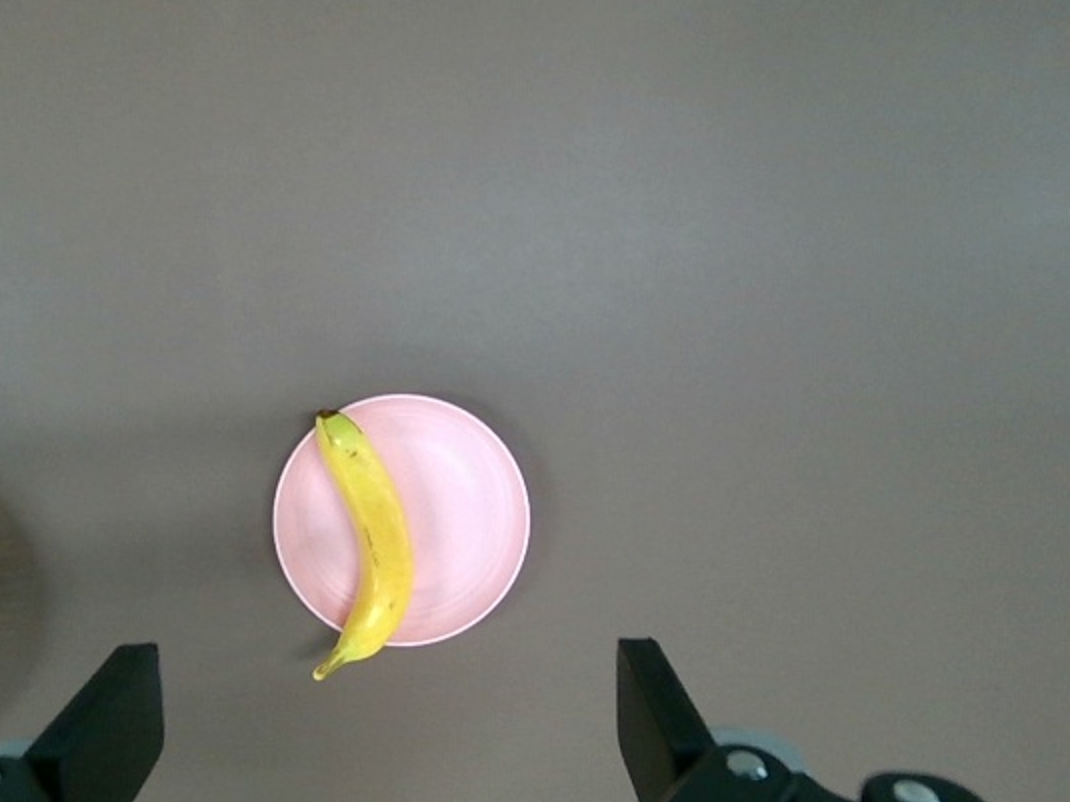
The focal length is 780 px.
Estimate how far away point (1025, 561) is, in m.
0.63
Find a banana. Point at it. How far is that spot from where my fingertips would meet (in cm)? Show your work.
Where the fingertips would meet: pixel (390, 655), depth ≈ 16.4 cm
Banana: pixel (385, 591), depth ≈ 58.4 cm
Forward = object depth − fingertip depth = 58.4 − 16.4 = 42.0 cm
Right of the fingertips ≈ -3.1 cm
Down from the fingertips ≈ 10.5 cm
Straight-line distance = √(forward² + right² + down²) = √(42.0² + (-3.1)² + 10.5²) = 43.4 cm
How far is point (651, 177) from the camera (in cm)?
60.0
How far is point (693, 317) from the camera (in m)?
0.61
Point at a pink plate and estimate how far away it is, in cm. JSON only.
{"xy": [461, 485], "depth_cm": 61.0}
